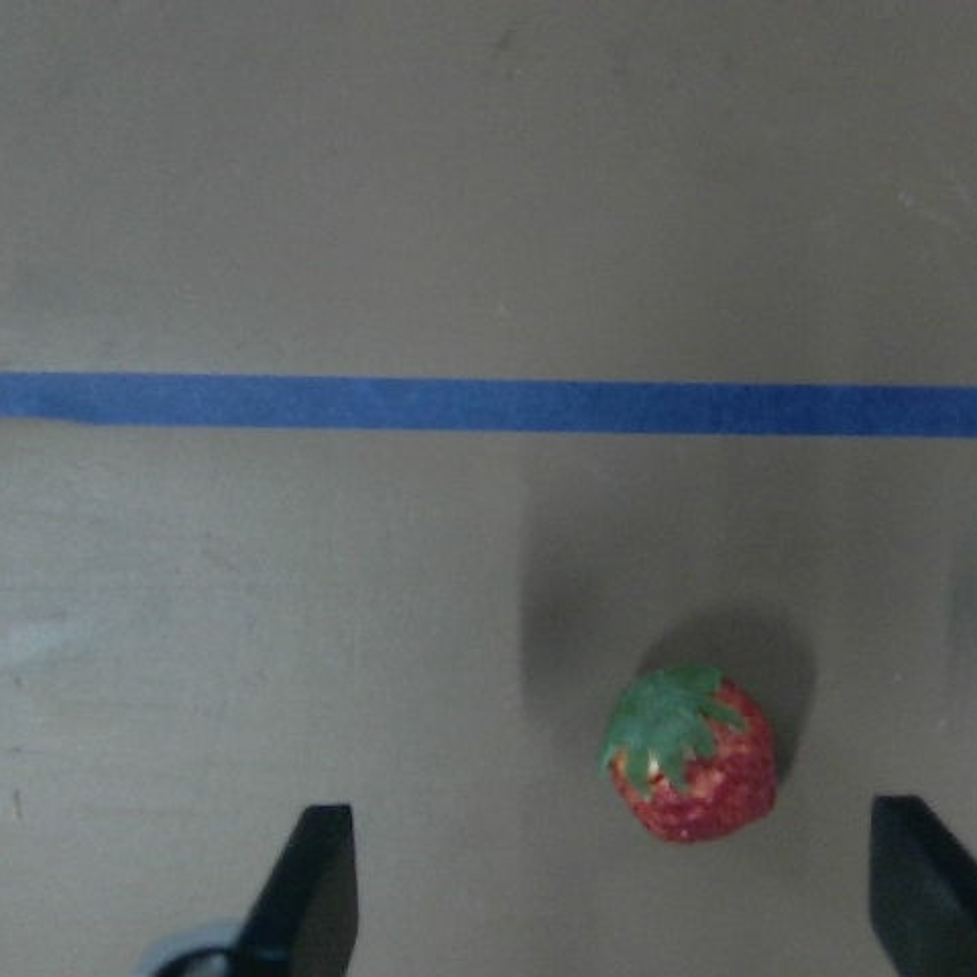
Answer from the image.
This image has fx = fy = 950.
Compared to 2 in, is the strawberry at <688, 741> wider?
No
